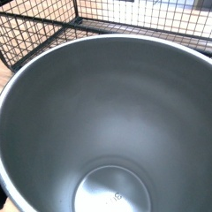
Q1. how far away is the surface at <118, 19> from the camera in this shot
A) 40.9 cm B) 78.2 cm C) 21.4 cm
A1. A

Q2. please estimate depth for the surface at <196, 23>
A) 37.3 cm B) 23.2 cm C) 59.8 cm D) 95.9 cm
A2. A

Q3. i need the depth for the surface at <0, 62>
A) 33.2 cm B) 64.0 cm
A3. A

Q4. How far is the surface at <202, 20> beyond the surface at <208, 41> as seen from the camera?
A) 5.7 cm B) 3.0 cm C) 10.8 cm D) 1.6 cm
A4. A

